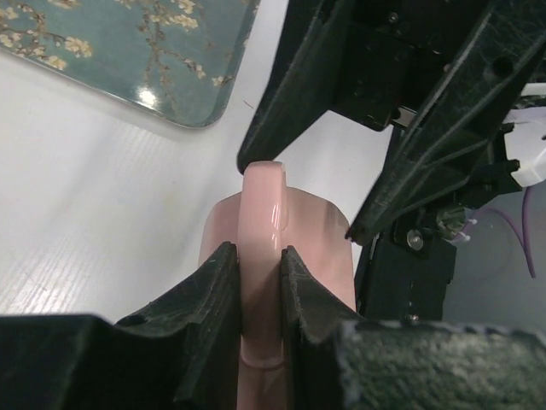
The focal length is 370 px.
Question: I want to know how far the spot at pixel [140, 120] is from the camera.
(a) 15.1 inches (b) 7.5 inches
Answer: a

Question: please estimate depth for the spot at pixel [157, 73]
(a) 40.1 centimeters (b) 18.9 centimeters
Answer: a

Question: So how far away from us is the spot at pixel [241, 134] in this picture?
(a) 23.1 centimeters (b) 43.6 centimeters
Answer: b

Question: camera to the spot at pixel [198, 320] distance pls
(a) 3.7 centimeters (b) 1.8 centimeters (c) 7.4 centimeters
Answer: c

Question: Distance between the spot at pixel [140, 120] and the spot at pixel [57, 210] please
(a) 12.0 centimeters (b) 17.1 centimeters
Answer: a

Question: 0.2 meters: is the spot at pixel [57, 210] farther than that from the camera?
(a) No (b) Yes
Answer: b

